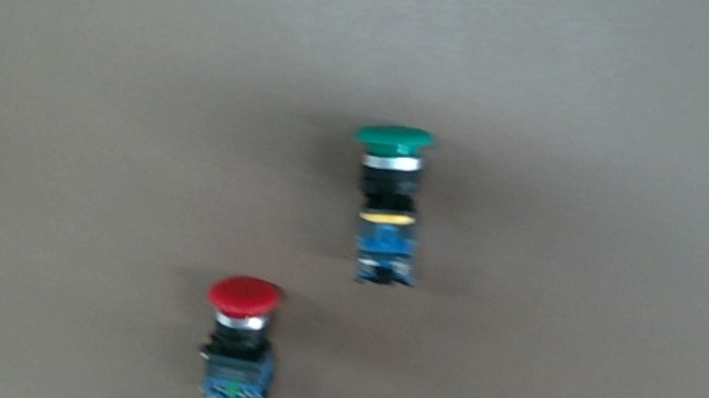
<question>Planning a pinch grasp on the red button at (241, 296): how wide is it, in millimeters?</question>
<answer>39 millimetres</answer>
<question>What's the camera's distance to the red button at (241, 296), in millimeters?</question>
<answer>349 millimetres</answer>
